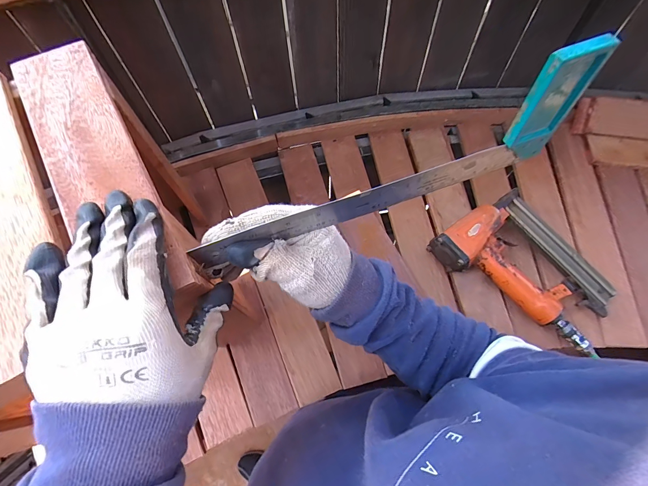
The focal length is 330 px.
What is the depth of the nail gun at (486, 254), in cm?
50.4
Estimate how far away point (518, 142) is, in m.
0.244
